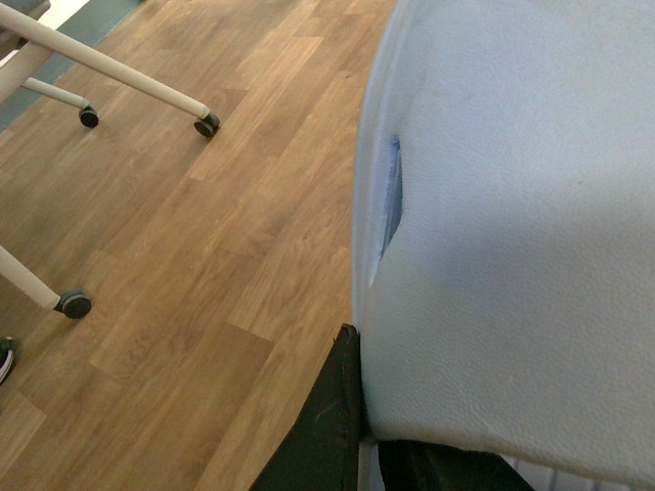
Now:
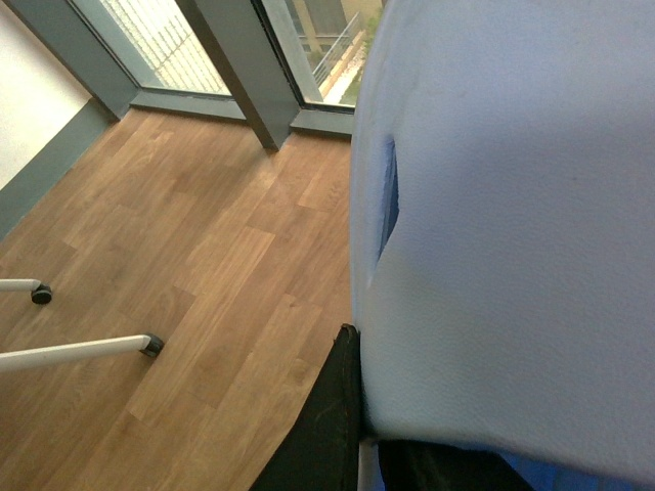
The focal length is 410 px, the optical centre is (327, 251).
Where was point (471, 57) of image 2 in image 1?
moved
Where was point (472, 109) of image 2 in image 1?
moved
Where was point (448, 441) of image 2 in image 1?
on the gripper
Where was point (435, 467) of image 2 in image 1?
on the gripper
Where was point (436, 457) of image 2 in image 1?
on the gripper
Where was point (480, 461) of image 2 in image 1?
on the gripper
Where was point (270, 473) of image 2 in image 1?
on the gripper
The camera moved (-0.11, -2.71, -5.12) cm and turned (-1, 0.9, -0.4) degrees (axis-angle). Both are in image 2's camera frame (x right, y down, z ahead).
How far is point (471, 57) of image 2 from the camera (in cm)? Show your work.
Match in image 1: it moved, so can't triangulate
Depth by eye: about 7.4 cm
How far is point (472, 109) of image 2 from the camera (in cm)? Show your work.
Match in image 1: it moved, so can't triangulate
Depth by eye: about 6.9 cm
